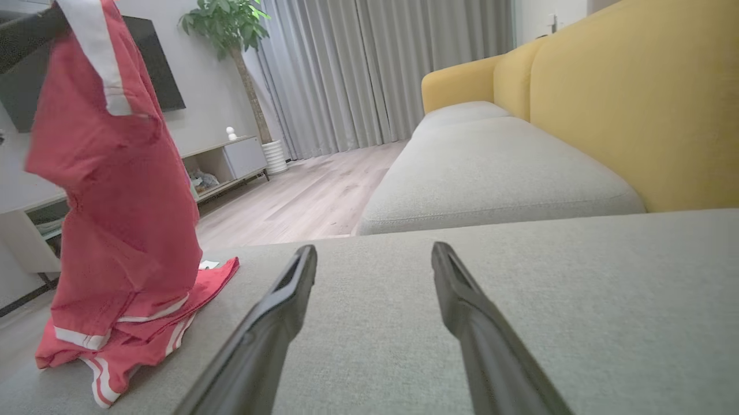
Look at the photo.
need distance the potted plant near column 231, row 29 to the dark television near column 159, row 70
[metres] 0.92 m
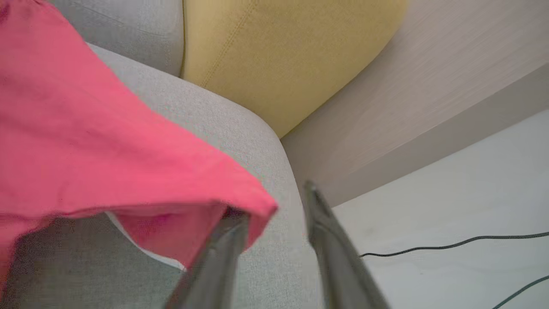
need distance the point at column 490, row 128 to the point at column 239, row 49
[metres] 0.56 m
